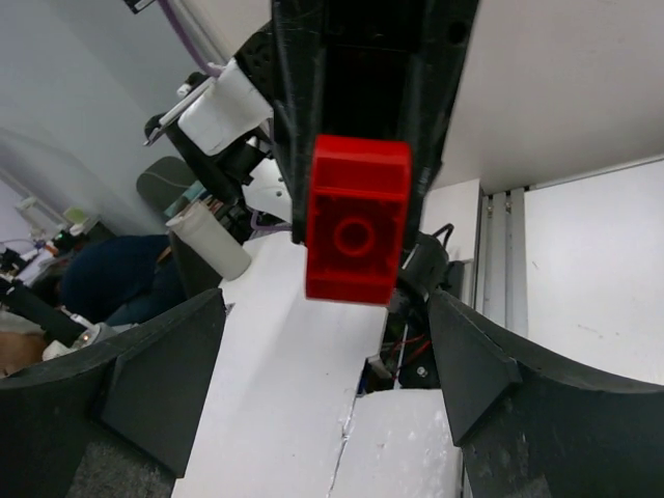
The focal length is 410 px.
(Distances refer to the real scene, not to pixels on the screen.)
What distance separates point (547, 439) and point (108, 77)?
8.883ft

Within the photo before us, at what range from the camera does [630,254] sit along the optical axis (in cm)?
47.6

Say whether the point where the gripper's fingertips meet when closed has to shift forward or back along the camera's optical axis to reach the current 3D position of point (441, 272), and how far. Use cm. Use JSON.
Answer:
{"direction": "forward", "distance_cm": 33.2}

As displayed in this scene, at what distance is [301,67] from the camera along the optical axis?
0.15m

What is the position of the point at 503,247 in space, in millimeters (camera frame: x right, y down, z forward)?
(238, 2, 595)

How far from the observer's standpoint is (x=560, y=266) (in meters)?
0.52

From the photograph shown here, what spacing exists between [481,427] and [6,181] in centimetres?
325.4

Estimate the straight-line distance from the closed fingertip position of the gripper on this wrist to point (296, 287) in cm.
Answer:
64.9

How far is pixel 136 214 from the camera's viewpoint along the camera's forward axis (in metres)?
2.58

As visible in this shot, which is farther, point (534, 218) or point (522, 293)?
point (534, 218)

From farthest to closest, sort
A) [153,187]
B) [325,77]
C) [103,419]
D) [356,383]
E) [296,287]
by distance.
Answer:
[153,187] > [296,287] > [356,383] > [325,77] > [103,419]

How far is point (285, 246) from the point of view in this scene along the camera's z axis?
923 millimetres

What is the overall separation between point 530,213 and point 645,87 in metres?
0.22

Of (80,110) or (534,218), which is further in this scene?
(80,110)

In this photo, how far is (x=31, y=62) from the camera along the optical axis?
2081mm

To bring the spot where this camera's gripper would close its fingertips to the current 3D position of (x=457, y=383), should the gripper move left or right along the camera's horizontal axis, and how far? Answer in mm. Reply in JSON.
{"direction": "right", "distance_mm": 38}

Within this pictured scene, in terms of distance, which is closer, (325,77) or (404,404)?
(325,77)

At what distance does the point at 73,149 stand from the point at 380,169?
107.71 inches

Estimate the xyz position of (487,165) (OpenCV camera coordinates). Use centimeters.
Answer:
(25.2, -13.9, 70.2)

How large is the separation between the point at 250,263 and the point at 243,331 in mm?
219

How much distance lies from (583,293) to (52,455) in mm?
528

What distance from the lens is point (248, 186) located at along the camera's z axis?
49.2 centimetres

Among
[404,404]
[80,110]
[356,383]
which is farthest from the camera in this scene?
[80,110]

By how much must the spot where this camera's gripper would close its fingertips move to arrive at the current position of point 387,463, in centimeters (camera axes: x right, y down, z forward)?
(5.8, 22.4, 30.3)

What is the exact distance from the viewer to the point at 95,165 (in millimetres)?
2401

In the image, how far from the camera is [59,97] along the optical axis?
2187 millimetres

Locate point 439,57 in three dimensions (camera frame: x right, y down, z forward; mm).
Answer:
(36, -69, 149)
